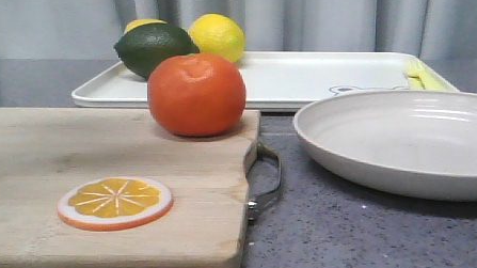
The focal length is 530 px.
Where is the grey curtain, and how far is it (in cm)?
(436, 0), 73.4 cm
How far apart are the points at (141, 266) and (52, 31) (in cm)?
63.1
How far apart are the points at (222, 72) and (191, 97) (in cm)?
3.0
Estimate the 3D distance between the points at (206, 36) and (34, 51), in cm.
29.0
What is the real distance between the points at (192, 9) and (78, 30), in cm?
16.3
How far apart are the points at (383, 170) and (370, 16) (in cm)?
51.7
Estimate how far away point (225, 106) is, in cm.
36.2
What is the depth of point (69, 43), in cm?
74.8
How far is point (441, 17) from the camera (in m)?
0.74
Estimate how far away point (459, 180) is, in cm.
28.4
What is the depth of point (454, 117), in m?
0.45
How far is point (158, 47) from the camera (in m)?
0.57
